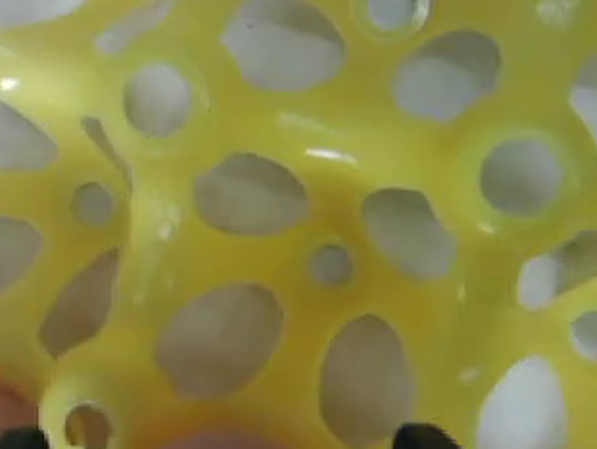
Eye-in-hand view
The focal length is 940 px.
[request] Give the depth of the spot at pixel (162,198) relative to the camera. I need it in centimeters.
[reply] It's 13.6 centimeters away.
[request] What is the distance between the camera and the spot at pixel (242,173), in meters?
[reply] Roughly 0.144 meters.
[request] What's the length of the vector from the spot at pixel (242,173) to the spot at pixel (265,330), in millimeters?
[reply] About 24 millimeters apart.
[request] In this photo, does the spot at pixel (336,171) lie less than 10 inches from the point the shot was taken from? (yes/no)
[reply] Yes
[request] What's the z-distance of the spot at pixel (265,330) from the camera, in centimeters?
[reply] 14.1 centimeters or so.
